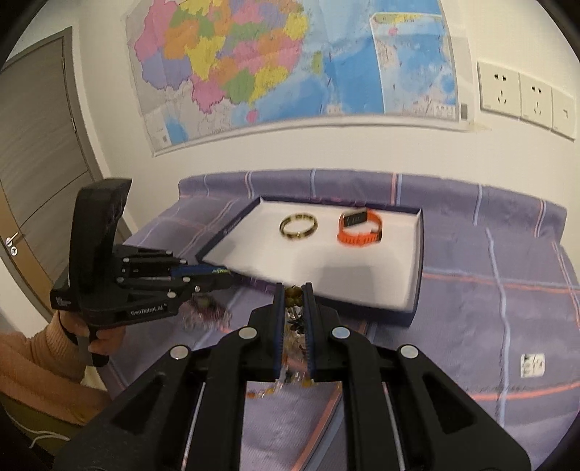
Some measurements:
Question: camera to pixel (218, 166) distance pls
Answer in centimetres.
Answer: around 58.9 cm

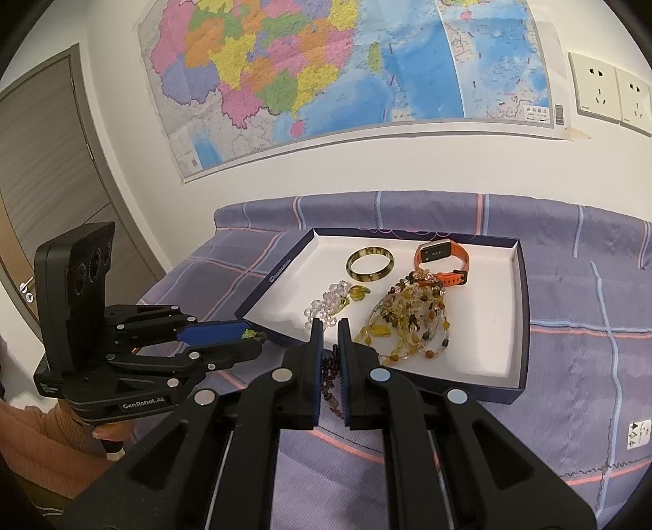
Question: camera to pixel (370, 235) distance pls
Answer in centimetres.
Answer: around 34.5 cm

